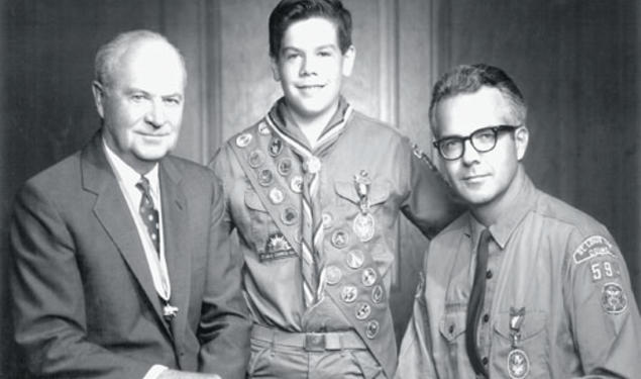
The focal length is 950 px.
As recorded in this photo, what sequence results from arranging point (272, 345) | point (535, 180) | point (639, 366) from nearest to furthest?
1. point (639, 366)
2. point (272, 345)
3. point (535, 180)

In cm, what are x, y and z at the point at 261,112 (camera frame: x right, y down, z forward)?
(-21, -27, 335)

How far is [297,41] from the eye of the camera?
2670mm

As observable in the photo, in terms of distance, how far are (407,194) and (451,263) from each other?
0.30m

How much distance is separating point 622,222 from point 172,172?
1544 millimetres

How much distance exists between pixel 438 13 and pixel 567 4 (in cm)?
44

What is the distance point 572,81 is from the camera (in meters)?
3.27

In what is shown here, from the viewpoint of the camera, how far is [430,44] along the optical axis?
10.9 ft

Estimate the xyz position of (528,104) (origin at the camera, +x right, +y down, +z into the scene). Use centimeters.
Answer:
(72, -30, 330)

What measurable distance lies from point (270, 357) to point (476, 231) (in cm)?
66

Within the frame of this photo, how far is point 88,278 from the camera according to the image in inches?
91.0

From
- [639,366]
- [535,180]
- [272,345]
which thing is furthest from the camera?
[535,180]

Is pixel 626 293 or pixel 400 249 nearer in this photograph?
pixel 626 293

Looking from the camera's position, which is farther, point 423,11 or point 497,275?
point 423,11

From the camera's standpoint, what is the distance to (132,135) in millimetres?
2361

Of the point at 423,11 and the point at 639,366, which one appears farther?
the point at 423,11

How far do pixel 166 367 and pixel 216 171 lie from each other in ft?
2.18

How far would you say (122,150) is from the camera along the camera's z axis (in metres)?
2.39

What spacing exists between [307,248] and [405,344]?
380 mm

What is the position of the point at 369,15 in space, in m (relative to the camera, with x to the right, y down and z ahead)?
(0.17, -0.61, 3.34)

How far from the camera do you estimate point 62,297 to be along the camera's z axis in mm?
2256

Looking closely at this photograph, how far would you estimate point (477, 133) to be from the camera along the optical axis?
2.46 meters

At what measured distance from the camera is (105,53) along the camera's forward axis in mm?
2377
